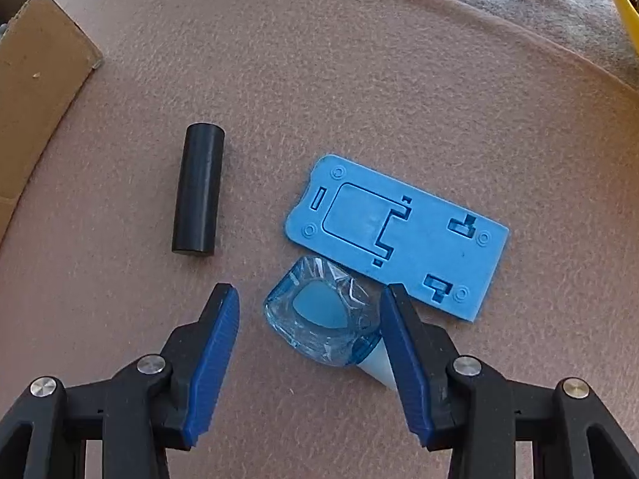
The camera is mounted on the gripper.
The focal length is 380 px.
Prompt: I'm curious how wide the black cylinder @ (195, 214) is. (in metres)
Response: 0.016 m

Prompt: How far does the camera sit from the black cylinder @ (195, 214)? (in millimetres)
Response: 137 mm

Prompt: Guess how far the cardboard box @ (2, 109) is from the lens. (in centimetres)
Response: 13.6 cm

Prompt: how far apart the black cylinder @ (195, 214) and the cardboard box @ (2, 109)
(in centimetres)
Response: 11.8 cm

